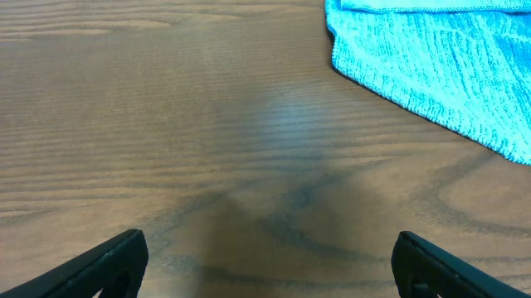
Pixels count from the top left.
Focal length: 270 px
In the photo, does the cloth at (443,61) appear to the left of the hand?
A. Yes B. No
=> B
Does the TCP fall short of the cloth at (443,61) after 100 mm along its heading?
A. No B. Yes
=> B
Which way in the onboard image, up or down, gets the tool pointing at the cloth at (443,61)?
A. up B. down
=> A
